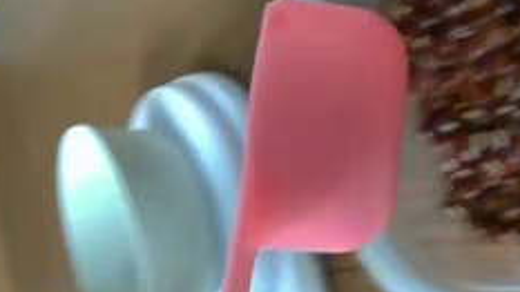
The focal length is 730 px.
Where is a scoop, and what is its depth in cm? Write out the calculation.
Location: (331, 56)
Edge pixels: (246, 167), (396, 189)
Size in pixels = sqrt((396 - 246)**2 + (189 - 167)**2) = 152 px
Physical size ~ 2.4 cm
Distance = focal length * physical size / size in pixels = 730 * 2.4 / 152 = 11.5 cm
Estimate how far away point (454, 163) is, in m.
0.202
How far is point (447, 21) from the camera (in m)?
0.193
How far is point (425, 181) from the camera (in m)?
0.205
